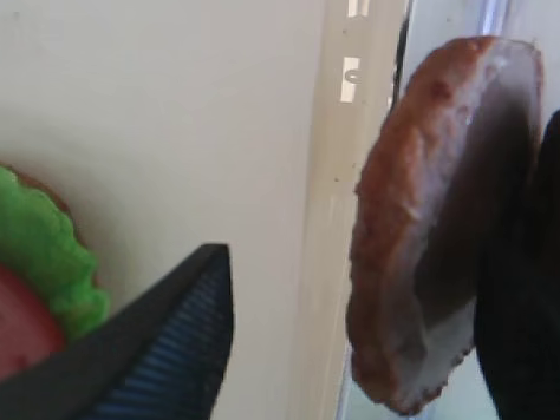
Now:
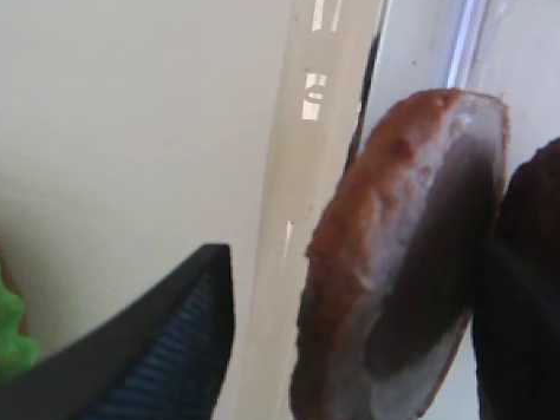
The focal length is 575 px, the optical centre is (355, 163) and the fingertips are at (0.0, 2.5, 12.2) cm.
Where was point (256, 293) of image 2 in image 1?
[306, 248]
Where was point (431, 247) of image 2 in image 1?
[473, 185]
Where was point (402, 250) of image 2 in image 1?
[444, 185]
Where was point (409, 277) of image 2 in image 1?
[452, 211]
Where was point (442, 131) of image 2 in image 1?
[478, 73]
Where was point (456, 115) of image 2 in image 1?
[491, 58]
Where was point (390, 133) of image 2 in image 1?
[428, 77]
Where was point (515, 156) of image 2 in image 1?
[550, 105]
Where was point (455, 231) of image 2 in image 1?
[495, 173]
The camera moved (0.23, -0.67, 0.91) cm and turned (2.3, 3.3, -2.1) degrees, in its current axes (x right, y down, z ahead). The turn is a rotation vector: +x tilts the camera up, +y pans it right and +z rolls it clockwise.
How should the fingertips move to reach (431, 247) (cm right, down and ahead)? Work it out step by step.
Match in image 1: (473, 185)
Lens distortion: small
Without the rotation = (473, 185) rotated by (-2.3, -3.3, 2.1) degrees = (438, 212)
Parallax in y = 212 - 247 = -35 px
Pixels from centre = 212 - 163 = 49 px
Depth = (focal length × move down - pixels from centre × move ahead) / parallax = (575 × (-0.67) - 49 × 0.91) / (-35) = (-385.25 - 44.59) / (-35) = -429.84 / (-35) = 12.3 cm
Right of the camera = (x - centre x) × depth / focal length = (431 - 355) × 12.3 / 575 = 1.6 cm
Down from the camera = (y - centre y) × depth / focal length = (247 - 163) × 12.3 / 575 = 1.8 cm
From the fingertips = (right, down, depth) - fingertips = (1.6, 1.8, 12.3) - (0.0, 2.5, 12.2) = (1.6, -0.7, 0.1) cm
Between the fingers? yes
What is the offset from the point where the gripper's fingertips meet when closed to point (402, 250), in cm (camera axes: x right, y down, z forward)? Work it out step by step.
Match in image 1: (444, 185)
Lens distortion: small
Without the rotation = (444, 185) rotated by (-2.3, -3.3, 2.1) degrees = (409, 211)
Parallax in y = 211 - 250 = -39 px
Pixels from centre = 211 - 163 = 48 px
Depth = (focal length × move down - pixels from centre × move ahead) / parallax = (575 × (-0.67) - 48 × 0.91) / (-39) = (-385.25 - 43.68) / (-39) = -428.93 / (-39) = 11.0 cm
Right of the camera = (x - centre x) × depth / focal length = (402 - 355) × 11.0 / 575 = 0.9 cm
Down from the camera = (y - centre y) × depth / focal length = (250 - 163) × 11.0 / 575 = 1.7 cm
From the fingertips = (right, down, depth) - fingertips = (0.9, 1.7, 11.0) - (0.0, 2.5, 12.2) = (0.9, -0.8, -1.2) cm
Between the fingers? maybe
